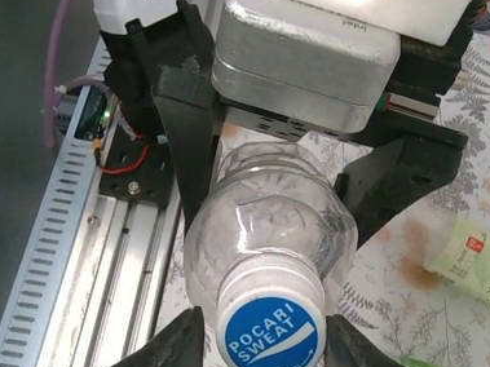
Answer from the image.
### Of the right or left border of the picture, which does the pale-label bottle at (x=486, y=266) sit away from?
left

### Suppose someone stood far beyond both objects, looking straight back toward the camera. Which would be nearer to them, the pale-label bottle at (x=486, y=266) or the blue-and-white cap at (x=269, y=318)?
the pale-label bottle

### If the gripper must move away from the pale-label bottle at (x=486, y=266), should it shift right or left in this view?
left

